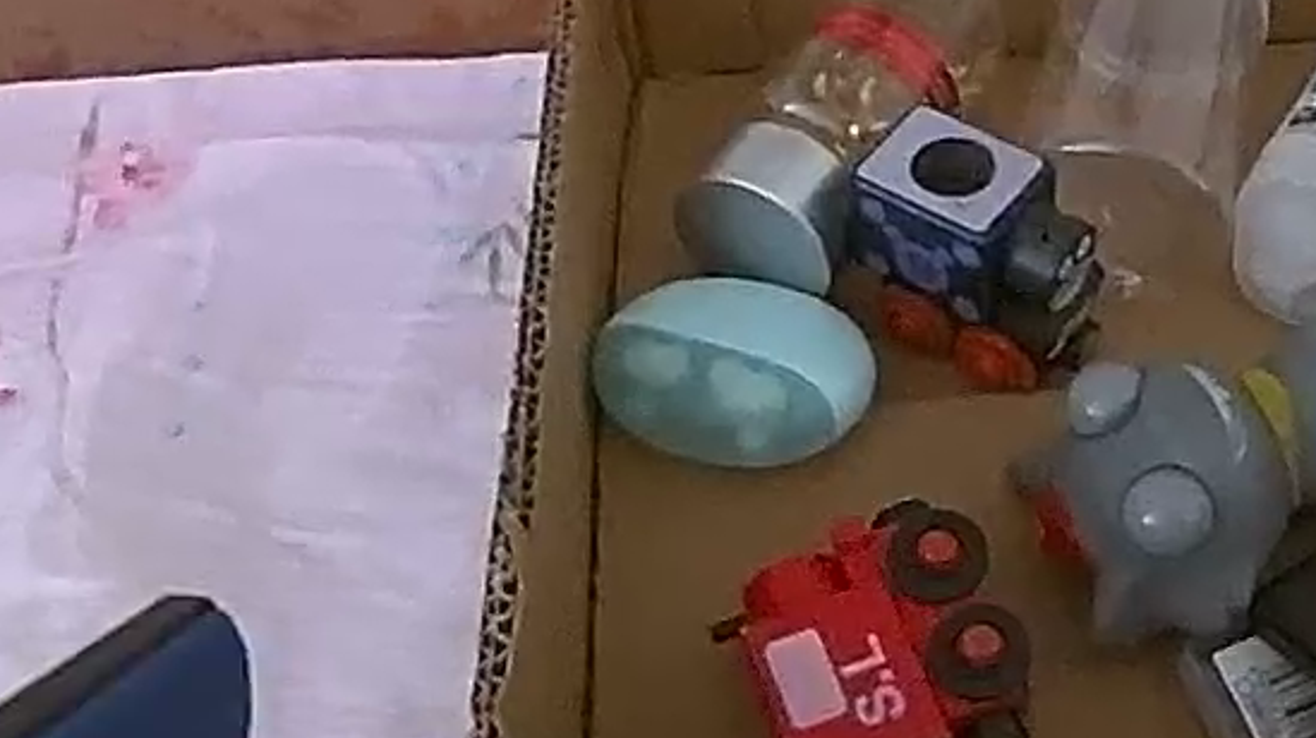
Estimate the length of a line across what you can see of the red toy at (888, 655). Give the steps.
True size ≈ 4.5 cm
Edges: (767, 719), (988, 604)
Apparent size = √((988 − 767)² + (719 − 604)²) = 249 px
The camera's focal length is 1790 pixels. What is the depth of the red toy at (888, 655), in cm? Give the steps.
Distance from the camera = focal length × true size / apparent size = 1790 × 4.5 / 249 = 32.3 cm
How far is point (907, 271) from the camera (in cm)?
37.6
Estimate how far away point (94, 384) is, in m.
0.409
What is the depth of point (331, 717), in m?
0.348
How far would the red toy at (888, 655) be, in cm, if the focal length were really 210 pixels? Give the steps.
Distance from the camera = focal length × true size / apparent size = 210 × 4.5 / 249 = 3.8 cm
